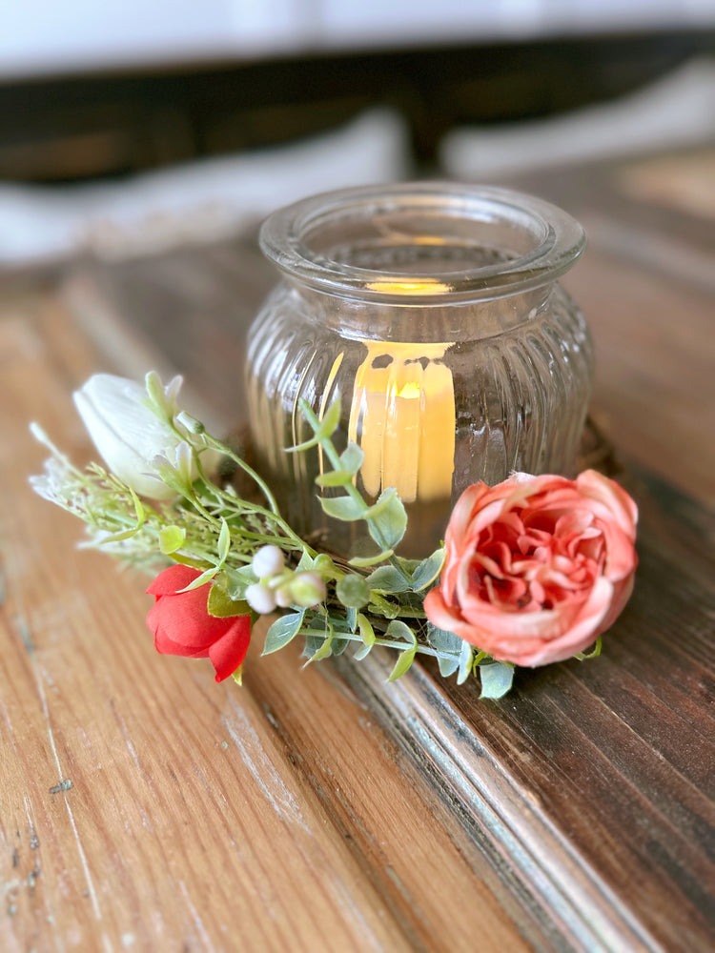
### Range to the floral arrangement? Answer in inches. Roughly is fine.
11

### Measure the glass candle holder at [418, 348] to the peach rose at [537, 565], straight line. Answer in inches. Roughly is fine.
3

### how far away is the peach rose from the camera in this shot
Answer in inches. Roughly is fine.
10

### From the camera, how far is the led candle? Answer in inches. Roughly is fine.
11

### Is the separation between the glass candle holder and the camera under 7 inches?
No

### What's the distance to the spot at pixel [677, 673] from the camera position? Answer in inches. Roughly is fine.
12

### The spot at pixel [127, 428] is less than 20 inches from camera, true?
Yes

